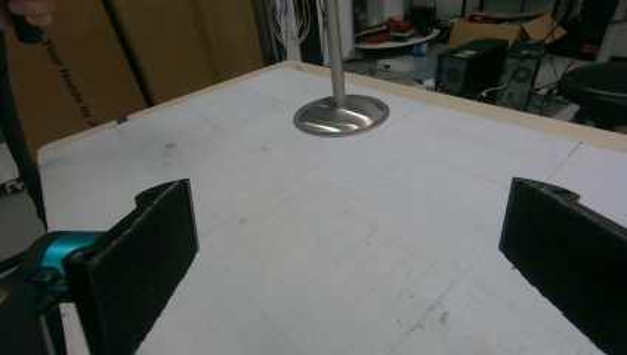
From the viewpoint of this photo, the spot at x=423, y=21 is 311.0 centimeters away.
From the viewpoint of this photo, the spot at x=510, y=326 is 20.6 centimeters away.
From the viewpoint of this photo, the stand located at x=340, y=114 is 48.4 centimeters away.
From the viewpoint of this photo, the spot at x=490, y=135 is 39.8 centimeters away.
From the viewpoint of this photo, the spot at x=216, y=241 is 30.5 centimeters away.
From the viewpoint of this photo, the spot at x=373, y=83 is 60.1 centimeters away.
